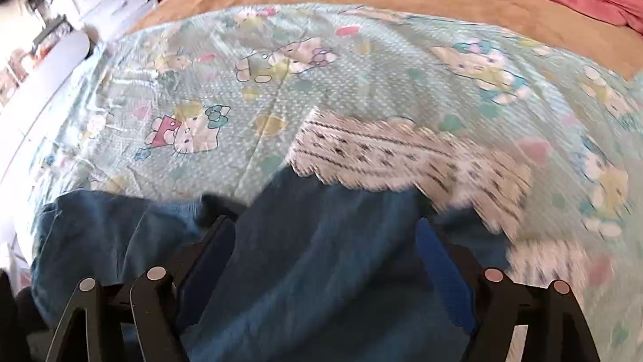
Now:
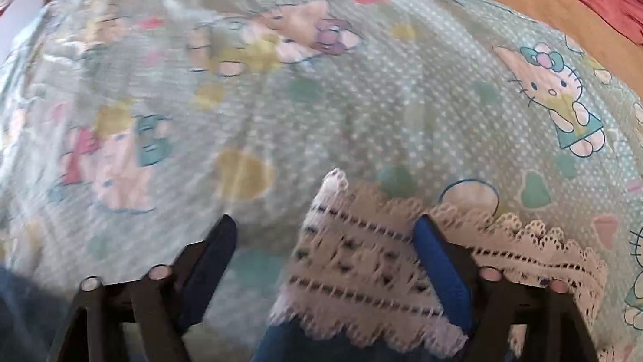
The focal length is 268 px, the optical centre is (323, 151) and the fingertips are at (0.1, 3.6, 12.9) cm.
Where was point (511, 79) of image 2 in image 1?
[438, 63]
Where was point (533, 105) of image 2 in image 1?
[456, 77]
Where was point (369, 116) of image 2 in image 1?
[337, 93]
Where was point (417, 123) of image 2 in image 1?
[364, 93]
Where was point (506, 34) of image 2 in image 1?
[443, 37]
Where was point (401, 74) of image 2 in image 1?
[358, 71]
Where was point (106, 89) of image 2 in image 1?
[180, 95]
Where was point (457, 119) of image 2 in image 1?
[390, 88]
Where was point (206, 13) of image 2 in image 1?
[245, 50]
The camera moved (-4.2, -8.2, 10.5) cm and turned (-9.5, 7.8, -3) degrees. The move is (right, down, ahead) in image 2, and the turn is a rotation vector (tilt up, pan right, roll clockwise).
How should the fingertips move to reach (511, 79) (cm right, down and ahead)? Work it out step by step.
Same point in image 1: (438, 63)
Lens distortion: too large to triangulate
Depth by eye ≈ 15.8 cm
Right of the camera ≈ 14.0 cm
Down from the camera ≈ -5.4 cm
Offset = (right, down, depth) - fingertips = (14.0, -5.4, 15.8) - (0.1, 3.6, 12.9) = (13.9, -9.0, 2.9) cm
Between the fingers? no
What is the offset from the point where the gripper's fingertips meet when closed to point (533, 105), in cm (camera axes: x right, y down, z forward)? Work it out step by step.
Same point in image 1: (456, 77)
Lens distortion: too large to triangulate
Depth by eye ≈ 14.8 cm
Right of the camera ≈ 15.2 cm
Down from the camera ≈ -3.3 cm
Offset = (right, down, depth) - fingertips = (15.2, -3.3, 14.8) - (0.1, 3.6, 12.9) = (15.1, -6.9, 1.9) cm
Between the fingers? no
